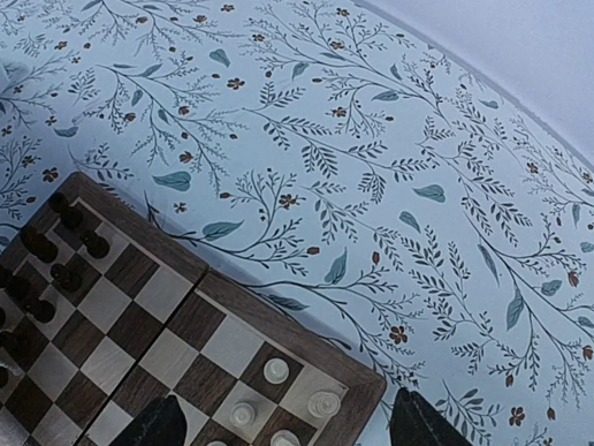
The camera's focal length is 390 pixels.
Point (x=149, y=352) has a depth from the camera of 0.23 m.
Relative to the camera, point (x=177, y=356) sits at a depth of 0.23 m.
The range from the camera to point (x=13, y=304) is 0.23 m.
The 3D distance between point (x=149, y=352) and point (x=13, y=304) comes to 0.11 m.
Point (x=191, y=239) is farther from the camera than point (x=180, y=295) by 0.05 m.
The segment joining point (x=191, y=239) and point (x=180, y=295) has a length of 0.06 m.
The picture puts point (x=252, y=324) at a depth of 0.25 m.
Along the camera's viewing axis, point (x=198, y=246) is 0.29 m out.
